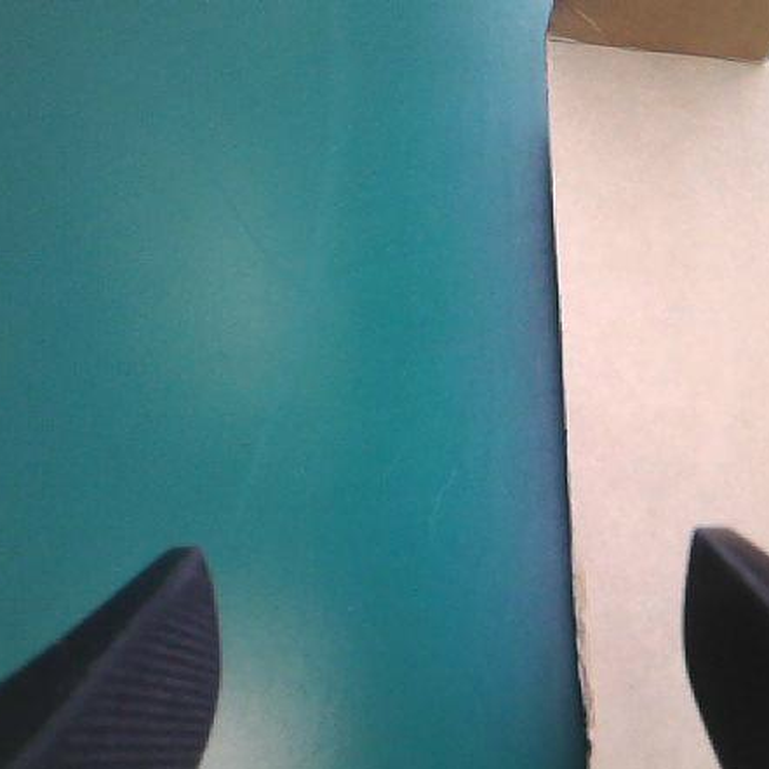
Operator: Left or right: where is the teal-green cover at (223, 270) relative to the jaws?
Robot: left
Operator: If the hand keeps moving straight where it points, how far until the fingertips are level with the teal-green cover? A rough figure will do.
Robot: 25 cm
